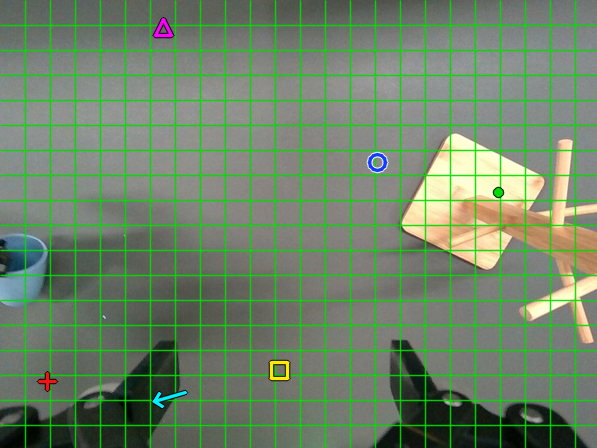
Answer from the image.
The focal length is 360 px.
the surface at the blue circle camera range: 0.550 m.
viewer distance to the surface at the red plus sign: 0.667 m.
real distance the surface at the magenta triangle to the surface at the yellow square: 0.581 m.
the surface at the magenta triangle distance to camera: 0.537 m.
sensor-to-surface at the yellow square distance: 0.628 m.
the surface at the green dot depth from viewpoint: 0.536 m.
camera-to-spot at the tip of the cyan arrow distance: 0.129 m.
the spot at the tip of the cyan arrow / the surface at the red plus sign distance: 0.720 m.
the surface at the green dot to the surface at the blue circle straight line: 0.184 m.
